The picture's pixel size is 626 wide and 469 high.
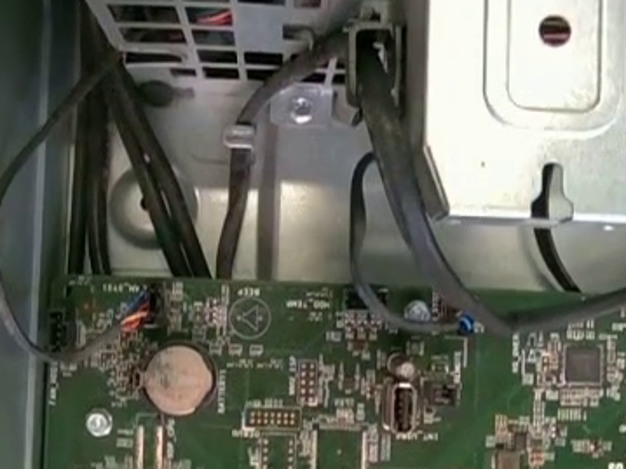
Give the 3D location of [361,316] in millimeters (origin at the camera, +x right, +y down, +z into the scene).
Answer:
(15, 25, 209)

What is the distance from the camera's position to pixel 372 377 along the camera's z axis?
20.7 centimetres

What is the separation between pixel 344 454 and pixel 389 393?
25 millimetres

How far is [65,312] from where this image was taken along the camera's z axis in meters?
0.199

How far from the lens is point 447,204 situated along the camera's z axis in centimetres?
13.1

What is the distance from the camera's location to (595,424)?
0.686 feet

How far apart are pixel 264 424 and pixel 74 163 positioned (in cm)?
10.4

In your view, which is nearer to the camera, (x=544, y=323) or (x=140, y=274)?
(x=544, y=323)

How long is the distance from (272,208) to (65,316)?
73mm

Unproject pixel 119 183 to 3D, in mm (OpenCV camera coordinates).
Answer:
(-63, -16, 225)

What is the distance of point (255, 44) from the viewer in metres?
0.194

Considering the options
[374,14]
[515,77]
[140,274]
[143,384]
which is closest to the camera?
[515,77]

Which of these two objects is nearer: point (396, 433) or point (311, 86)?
point (396, 433)

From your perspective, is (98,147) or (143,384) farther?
(98,147)

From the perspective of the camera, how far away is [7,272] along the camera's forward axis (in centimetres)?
17.9

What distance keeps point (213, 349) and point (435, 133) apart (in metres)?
0.104

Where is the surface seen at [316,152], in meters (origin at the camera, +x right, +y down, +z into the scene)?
(0.001, -0.026, 0.228)

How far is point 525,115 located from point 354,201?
0.150 feet

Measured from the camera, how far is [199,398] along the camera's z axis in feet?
0.647

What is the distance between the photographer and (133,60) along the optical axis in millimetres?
207

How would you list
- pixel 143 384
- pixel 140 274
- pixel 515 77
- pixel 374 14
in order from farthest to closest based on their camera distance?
pixel 140 274
pixel 143 384
pixel 374 14
pixel 515 77

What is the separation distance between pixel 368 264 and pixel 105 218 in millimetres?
86

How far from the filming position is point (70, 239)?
219 millimetres
